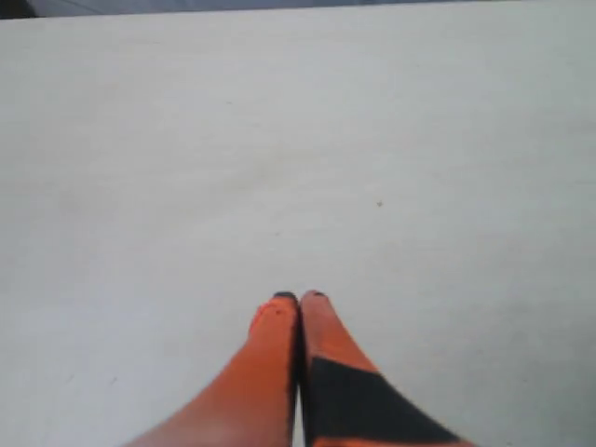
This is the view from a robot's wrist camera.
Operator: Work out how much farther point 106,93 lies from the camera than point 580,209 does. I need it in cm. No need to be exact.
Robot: roughly 6 centimeters
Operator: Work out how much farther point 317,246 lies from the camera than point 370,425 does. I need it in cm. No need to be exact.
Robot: roughly 28 centimeters
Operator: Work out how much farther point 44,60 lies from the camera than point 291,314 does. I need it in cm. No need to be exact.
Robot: roughly 34 centimeters
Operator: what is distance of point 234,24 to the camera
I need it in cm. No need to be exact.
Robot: roughly 47 centimeters
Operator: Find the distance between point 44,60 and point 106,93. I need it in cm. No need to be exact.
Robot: roughly 8 centimeters
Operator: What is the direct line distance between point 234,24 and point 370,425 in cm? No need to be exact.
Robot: roughly 47 centimeters
